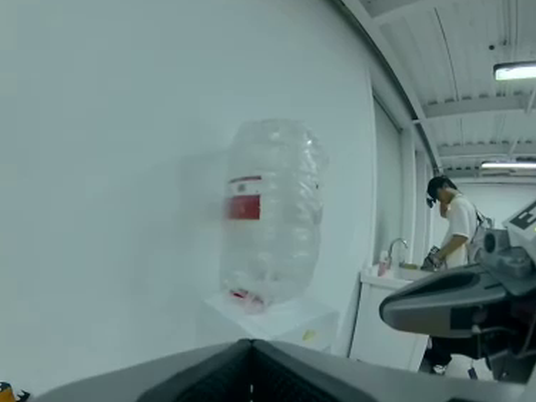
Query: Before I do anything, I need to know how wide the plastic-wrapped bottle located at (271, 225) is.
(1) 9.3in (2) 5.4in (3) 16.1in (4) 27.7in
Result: (1)
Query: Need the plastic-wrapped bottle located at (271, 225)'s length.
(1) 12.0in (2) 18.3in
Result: (2)
